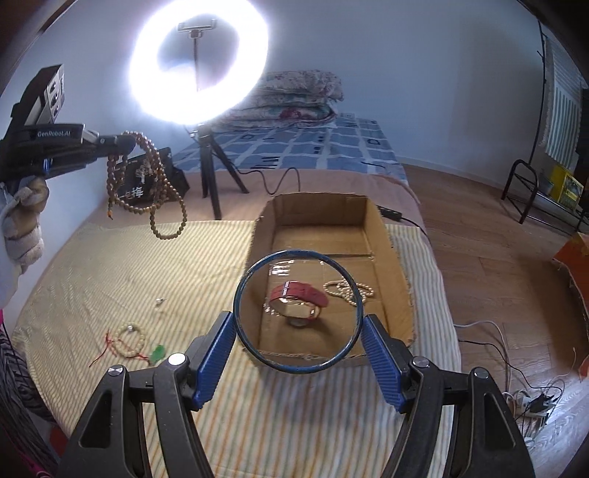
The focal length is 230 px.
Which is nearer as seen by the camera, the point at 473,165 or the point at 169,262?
the point at 169,262

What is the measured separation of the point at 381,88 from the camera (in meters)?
1.143

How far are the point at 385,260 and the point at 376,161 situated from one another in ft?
1.728

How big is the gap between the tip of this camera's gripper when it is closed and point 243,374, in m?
0.148

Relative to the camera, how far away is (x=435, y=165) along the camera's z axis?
141.1 centimetres

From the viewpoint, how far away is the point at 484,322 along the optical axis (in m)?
0.546

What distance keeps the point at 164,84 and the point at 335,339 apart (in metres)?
0.516

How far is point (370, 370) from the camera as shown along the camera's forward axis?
8.64 inches

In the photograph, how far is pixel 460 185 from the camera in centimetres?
125.7

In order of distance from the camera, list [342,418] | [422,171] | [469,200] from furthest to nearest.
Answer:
[422,171]
[469,200]
[342,418]

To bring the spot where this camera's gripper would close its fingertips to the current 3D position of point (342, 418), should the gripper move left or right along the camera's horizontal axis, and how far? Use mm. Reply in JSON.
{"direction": "right", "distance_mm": 46}

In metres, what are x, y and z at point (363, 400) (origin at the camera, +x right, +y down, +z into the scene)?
(0.071, 0.153, 0.196)

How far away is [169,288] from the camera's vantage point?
0.313 meters

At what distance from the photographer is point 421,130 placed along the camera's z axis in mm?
1267

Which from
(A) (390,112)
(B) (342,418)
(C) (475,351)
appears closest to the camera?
(B) (342,418)

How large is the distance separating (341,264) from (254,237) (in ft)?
0.428

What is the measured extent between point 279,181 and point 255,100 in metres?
0.762

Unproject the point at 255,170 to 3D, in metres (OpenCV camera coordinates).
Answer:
(-0.116, -0.242, 0.611)

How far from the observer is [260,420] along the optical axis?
0.186 meters

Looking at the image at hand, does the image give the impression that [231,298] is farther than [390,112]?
No

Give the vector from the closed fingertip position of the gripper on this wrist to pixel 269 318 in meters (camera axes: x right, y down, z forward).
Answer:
(-0.033, 0.040, 0.139)

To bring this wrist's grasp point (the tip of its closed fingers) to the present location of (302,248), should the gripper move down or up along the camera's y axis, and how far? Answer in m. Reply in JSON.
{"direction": "up", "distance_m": 0.047}

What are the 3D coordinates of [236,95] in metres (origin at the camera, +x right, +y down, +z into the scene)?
(-0.106, -0.284, 0.319)

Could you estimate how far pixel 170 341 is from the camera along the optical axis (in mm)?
252

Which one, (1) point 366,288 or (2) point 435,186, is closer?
(1) point 366,288

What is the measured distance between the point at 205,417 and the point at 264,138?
1.009 meters

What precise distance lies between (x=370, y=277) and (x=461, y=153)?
1710mm
